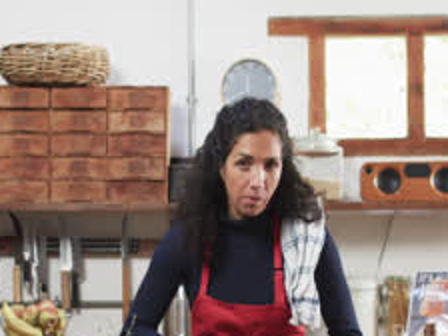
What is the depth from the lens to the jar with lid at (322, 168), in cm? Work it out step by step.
Edge pixels: (305, 134), (341, 198)
Actual span parallel to the image plane ≈ 31.2 cm
Span in pixels = √((341 − 305)² + (198 − 134)²) = 73 px
Focal length ≈ 850 px
Depth = focal length × actual span ÷ span in pixels = 850 × 31.2 ÷ 73 = 363.3 cm
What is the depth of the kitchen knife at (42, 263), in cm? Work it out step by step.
Edge pixels: (42, 236), (43, 299)
Actual span parallel to the image plane ≈ 29.1 cm
Span in pixels = √((43 − 42)² + (299 − 236)²) = 63 px
Depth = focal length × actual span ÷ span in pixels = 850 × 29.1 ÷ 63 = 392.6 cm
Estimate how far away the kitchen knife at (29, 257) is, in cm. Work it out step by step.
Edge pixels: (30, 224), (30, 301)
Actual span parallel to the image plane ≈ 35.3 cm
Span in pixels = 301 − 224 = 77 px
Depth = focal length × actual span ÷ span in pixels = 850 × 35.3 ÷ 77 = 389.7 cm
